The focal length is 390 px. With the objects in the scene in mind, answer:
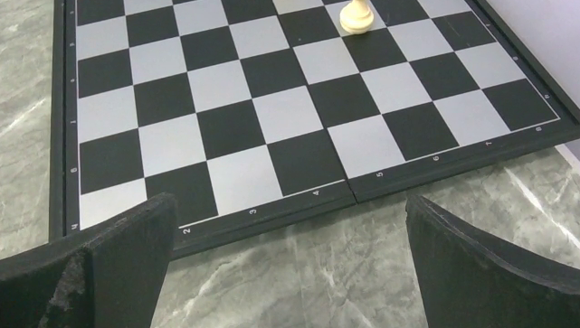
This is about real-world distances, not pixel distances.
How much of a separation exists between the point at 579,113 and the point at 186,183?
0.795 feet

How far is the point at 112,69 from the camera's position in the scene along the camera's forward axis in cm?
26.6

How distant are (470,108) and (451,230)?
0.16m

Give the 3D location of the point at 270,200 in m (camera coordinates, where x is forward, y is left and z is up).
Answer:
(0.214, 0.011, -0.020)

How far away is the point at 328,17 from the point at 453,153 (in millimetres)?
136

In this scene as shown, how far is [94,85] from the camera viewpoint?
260 mm

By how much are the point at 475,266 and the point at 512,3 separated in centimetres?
27.4

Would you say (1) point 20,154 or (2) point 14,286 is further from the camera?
(1) point 20,154

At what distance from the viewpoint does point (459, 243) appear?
0.10m

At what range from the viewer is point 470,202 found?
0.23m

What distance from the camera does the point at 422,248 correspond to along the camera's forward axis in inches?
5.11

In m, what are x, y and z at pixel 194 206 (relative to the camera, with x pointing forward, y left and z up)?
(0.215, 0.051, -0.023)

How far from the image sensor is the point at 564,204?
0.23m

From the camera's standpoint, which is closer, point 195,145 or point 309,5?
point 195,145

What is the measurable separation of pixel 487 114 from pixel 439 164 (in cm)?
5.1

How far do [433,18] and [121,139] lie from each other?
0.23 meters

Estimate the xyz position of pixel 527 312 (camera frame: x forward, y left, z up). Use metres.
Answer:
(0.067, -0.042, -0.026)

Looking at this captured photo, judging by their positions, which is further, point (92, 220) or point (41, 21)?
point (41, 21)

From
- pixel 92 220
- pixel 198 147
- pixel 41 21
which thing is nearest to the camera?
pixel 92 220

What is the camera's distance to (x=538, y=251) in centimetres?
21.3

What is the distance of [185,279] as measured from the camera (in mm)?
215

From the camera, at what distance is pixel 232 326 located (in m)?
0.20

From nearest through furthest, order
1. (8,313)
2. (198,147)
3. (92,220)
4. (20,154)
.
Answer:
(8,313) → (92,220) → (198,147) → (20,154)
